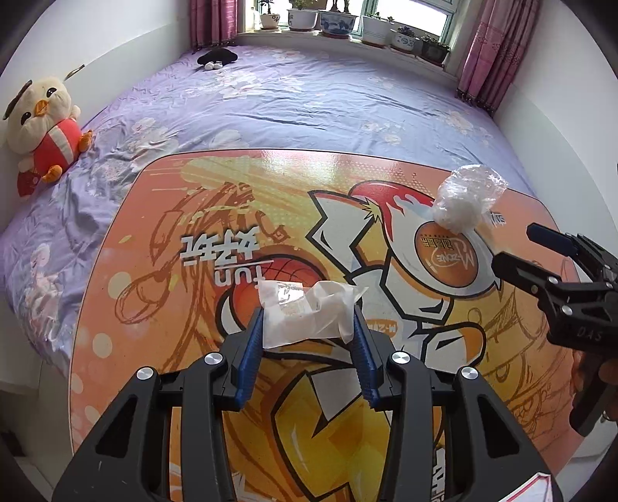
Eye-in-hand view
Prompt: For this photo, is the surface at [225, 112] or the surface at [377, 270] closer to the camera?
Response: surface at [377, 270]

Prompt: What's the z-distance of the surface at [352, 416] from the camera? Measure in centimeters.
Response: 10.2

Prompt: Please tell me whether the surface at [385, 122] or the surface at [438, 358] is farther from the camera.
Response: surface at [385, 122]

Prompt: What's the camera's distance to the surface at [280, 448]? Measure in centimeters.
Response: 9.0

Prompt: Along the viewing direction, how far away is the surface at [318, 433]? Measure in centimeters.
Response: 9.6

